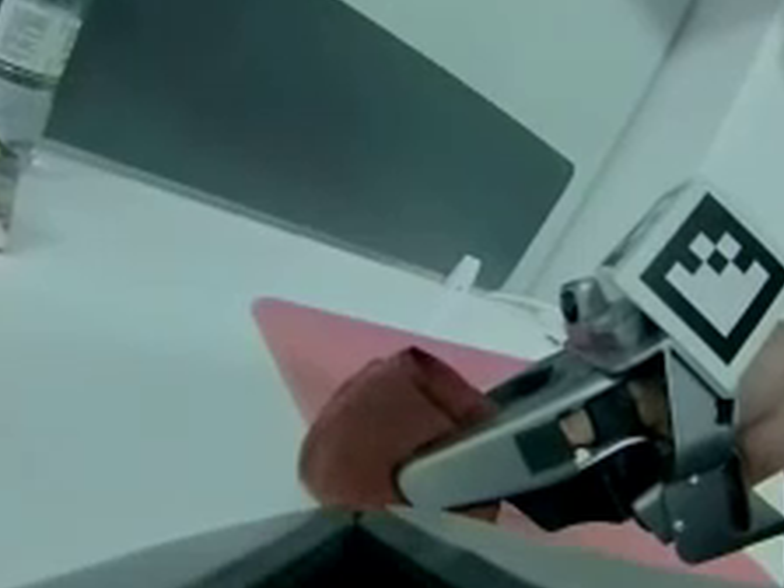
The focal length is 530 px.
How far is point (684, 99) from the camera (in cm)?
110.4
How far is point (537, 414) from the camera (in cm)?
20.3
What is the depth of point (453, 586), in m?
0.08
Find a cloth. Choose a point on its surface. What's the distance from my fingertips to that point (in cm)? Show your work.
Where the fingertips would meet: at (395, 503), depth ≈ 11.0 cm
Cloth: at (383, 411), depth ≈ 22.3 cm
Forward = object depth − fingertip depth = 22.3 − 11.0 = 11.3 cm
Right of the fingertips ≈ 0.2 cm
Down from the fingertips ≈ 1.2 cm
Distance = √(forward² + right² + down²) = √(11.3² + 0.2² + 1.2²) = 11.4 cm
